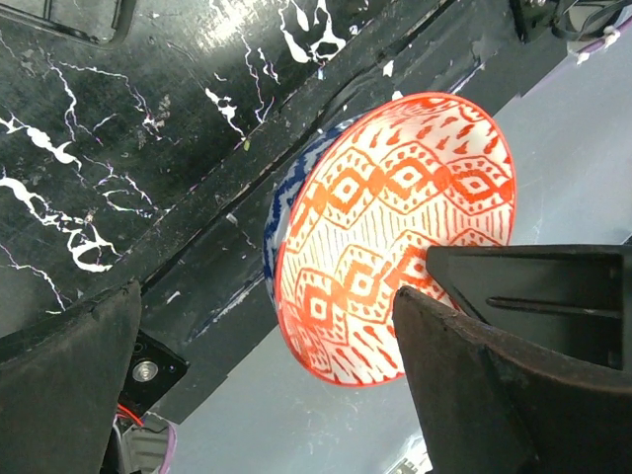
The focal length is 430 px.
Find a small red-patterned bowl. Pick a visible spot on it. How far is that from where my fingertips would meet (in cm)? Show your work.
Where the fingertips would meet: pixel (265, 292), depth ≈ 14.9 cm
Small red-patterned bowl: pixel (409, 188), depth ≈ 19.9 cm
Forward = object depth − fingertip depth = 19.9 − 14.9 = 5.0 cm
Right of the fingertips ≈ 6.7 cm
Down from the fingertips ≈ -4.2 cm
Straight-line distance = √(forward² + right² + down²) = √(5.0² + 6.7² + (-4.2)²) = 9.4 cm
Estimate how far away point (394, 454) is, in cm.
60.9
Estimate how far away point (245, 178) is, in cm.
32.2
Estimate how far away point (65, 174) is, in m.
0.263
